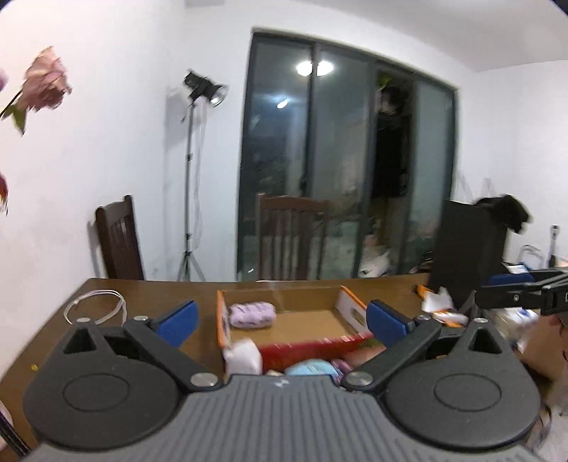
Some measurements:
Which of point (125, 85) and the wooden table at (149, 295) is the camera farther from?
point (125, 85)
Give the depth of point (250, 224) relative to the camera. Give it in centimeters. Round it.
about 228 cm
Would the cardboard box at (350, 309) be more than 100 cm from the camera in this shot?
no
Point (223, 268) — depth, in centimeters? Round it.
about 218 cm
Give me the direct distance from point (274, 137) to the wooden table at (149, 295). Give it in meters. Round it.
about 1.79 m
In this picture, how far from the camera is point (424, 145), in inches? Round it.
about 93 in
